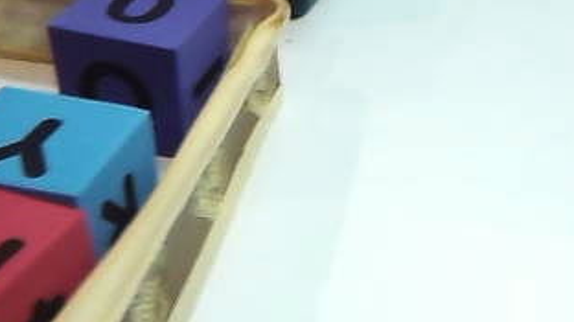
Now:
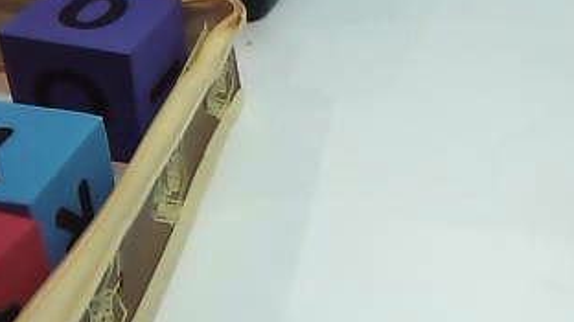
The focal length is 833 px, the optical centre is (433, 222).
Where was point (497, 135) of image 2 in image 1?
[534, 139]
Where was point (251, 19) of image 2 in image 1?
[293, 17]
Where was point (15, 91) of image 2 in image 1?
[62, 83]
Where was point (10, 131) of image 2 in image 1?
[58, 122]
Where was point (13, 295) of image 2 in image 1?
[59, 285]
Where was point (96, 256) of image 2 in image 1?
[141, 249]
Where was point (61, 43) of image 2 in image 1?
[108, 37]
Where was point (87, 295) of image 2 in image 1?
[131, 287]
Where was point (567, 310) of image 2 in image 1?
out of view
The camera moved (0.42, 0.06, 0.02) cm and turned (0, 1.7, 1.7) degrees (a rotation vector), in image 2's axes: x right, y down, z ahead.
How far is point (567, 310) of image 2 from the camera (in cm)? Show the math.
In image 1: out of view, so can't triangulate
Depth by eye ≈ 30.2 cm
